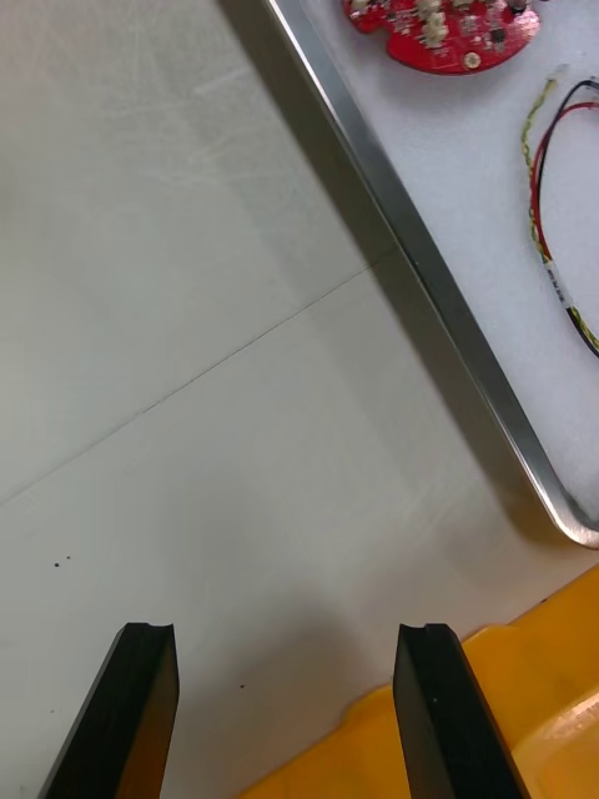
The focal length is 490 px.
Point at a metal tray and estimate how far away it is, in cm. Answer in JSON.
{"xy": [386, 187], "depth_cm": 18.6}
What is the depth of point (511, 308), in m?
0.233
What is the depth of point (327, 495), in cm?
22.9
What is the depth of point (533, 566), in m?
0.256
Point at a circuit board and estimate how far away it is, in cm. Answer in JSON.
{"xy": [443, 38], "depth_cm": 19.9}
